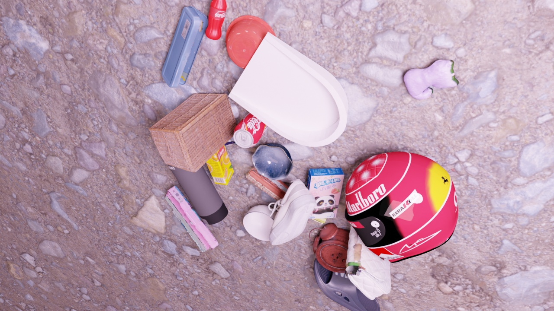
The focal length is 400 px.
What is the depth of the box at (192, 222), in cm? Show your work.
Edges: (169, 188), (213, 248)
Physical size ≈ 23.9 cm
Apparent size = √((213 - 169)² + (248 - 188)²) = 74 px
Distance = focal length · physical size / apparent size = 400 · 23.9 / 74 = 129.2 cm
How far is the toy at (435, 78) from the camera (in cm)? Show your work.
Edges: (406, 88), (454, 71)
Physical size ≈ 10.2 cm
Apparent size = √((454 - 406)² + (88 - 71)²) = 51 px
Distance = focal length · physical size / apparent size = 400 · 10.2 / 51 = 80.0 cm
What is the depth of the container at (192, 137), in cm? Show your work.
Edges: (161, 157), (230, 103)
Physical size ≈ 21.5 cm
Apparent size = √((230 - 161)² + (157 - 103)²) = 88 px
Distance = focal length · physical size / apparent size = 400 · 21.5 / 88 = 97.7 cm
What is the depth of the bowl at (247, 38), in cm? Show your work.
Edges: (264, 21), (230, 58)
Physical size ≈ 11.4 cm
Apparent size = √((264 - 230)² + (58 - 21)²) = 50 px
Distance = focal length · physical size / apparent size = 400 · 11.4 / 50 = 91.2 cm
